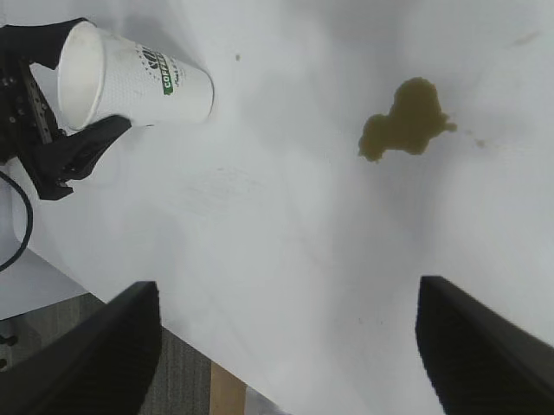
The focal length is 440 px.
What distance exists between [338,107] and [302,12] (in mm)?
81

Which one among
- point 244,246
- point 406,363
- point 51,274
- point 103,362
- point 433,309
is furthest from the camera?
point 51,274

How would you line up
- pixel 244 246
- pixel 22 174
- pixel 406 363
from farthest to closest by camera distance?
pixel 22 174
pixel 244 246
pixel 406 363

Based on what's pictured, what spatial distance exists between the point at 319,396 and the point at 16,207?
2.112ft

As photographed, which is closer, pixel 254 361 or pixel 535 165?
pixel 535 165

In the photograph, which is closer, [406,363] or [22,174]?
[406,363]

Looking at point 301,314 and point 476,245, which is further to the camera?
point 301,314

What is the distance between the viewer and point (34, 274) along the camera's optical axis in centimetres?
91.8

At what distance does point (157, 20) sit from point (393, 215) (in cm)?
31.4

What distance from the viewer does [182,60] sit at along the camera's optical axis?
1.461ft

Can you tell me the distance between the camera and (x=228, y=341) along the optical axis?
1.470ft

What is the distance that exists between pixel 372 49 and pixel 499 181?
0.411ft

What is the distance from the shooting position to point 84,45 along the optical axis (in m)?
0.32

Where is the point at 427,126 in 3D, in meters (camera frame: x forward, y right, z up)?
(0.303, 0.100, 0.048)

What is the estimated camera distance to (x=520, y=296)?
0.28 meters

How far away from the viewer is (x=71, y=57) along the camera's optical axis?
332 mm

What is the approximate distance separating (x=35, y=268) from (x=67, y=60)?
2.335 feet

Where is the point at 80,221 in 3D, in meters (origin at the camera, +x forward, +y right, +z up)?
(0.607, -0.271, -0.033)

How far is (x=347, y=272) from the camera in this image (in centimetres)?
36.0

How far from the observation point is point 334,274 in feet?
1.21

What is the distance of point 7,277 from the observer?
2.863 feet

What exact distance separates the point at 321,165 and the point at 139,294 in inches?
10.56

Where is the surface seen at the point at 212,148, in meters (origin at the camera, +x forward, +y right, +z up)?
(0.439, -0.067, 0.049)
